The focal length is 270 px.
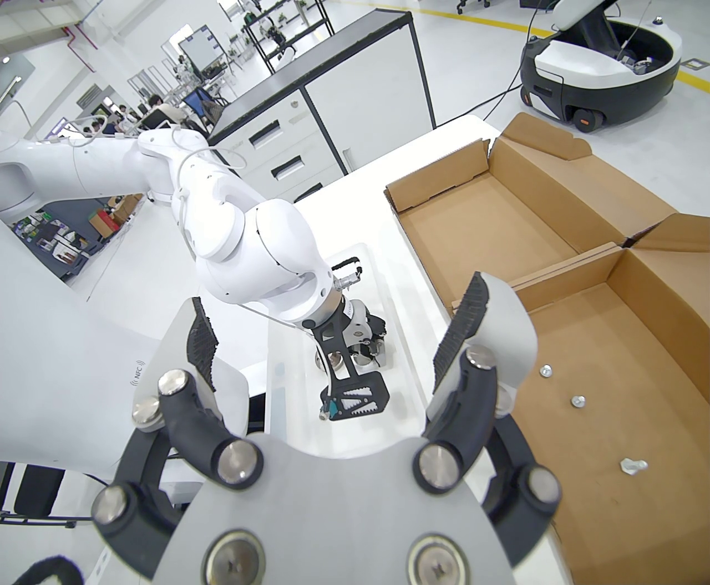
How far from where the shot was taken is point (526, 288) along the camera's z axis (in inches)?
12.44

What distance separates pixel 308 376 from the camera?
1.498 ft

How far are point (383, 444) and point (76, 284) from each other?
16.720 ft

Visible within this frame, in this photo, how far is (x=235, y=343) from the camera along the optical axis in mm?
1639

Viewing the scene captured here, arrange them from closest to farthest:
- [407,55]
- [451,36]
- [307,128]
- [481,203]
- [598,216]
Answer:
[598,216] → [481,203] → [407,55] → [307,128] → [451,36]

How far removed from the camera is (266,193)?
108.5 centimetres

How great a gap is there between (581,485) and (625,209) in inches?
14.42

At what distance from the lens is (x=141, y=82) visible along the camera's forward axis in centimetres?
454.6

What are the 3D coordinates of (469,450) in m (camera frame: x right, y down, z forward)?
(0.029, 0.038, 0.058)

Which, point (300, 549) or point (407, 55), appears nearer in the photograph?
point (300, 549)

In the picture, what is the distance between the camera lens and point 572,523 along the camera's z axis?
0.738 ft

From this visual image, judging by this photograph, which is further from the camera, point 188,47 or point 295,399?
point 188,47

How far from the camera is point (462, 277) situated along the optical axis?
429 millimetres

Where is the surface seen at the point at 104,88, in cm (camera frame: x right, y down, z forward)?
(-431.7, -356.5, 453.9)

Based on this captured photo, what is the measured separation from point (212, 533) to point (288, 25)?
564.8 centimetres

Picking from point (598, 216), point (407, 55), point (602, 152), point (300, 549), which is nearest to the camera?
point (300, 549)

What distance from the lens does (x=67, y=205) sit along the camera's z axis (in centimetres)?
331.6

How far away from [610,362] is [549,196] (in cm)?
25.6

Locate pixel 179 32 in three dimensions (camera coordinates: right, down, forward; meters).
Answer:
(-2.753, -4.305, 4.261)

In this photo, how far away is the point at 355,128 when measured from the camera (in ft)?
3.132

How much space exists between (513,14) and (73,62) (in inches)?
268.96

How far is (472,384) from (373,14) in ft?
4.044

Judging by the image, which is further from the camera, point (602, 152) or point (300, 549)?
point (602, 152)
